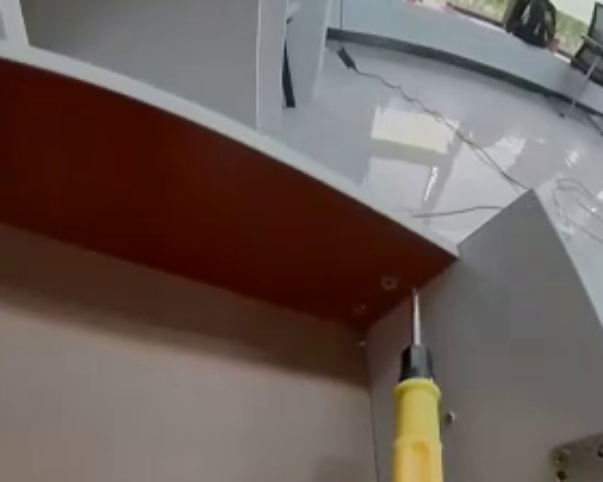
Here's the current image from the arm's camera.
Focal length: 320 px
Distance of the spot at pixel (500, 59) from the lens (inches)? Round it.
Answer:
93
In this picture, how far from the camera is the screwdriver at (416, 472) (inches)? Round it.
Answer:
3
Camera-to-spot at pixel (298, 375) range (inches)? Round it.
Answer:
7
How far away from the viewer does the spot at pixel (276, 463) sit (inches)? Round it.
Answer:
6
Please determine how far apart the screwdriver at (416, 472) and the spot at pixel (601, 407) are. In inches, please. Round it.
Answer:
3
